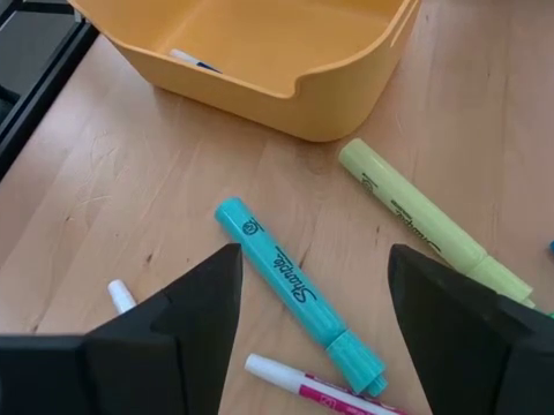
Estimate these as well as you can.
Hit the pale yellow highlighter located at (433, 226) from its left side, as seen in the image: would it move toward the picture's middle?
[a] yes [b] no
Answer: b
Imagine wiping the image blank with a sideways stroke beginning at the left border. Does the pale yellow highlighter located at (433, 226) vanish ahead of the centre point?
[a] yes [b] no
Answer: b
